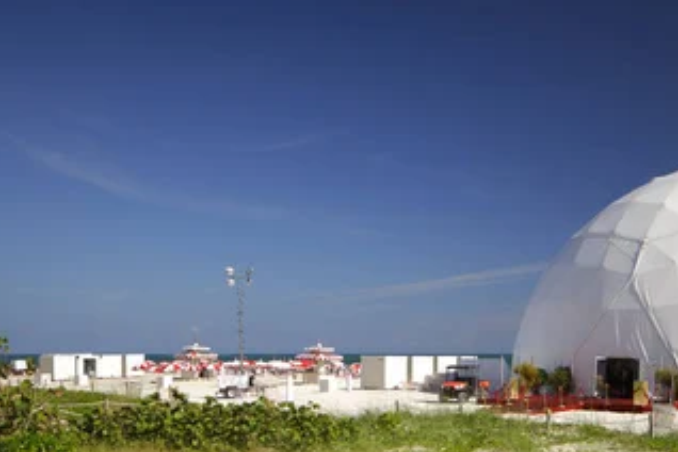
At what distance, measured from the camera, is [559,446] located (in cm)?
1667

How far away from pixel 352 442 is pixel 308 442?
109 cm

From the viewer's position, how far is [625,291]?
29422 mm

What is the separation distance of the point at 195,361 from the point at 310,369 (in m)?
7.07

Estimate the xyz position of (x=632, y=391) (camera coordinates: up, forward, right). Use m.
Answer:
(-5.50, 28.29, 9.75)

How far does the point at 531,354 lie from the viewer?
32547 millimetres

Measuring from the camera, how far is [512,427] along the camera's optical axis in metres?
19.6

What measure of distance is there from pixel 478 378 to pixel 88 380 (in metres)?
18.1

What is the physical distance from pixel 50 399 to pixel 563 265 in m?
24.0

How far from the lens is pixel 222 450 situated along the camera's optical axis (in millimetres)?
14547

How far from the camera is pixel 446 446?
15574mm

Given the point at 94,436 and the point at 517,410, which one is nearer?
the point at 94,436

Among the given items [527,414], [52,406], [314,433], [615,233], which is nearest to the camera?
[52,406]

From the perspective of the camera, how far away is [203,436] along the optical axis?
49.7 ft

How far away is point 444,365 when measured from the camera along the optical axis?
1683 inches

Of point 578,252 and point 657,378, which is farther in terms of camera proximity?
point 578,252

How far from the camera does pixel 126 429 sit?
52.5ft

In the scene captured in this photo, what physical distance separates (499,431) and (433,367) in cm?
2451

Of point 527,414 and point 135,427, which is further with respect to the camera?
point 527,414

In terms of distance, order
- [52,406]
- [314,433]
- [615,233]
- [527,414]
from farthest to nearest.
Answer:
[615,233] → [527,414] → [314,433] → [52,406]

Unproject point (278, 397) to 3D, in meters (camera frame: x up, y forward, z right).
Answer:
(-6.96, 36.07, -2.40)

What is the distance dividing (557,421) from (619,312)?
780 cm

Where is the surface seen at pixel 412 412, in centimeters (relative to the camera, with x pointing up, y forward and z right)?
(-501, 2350, 202)
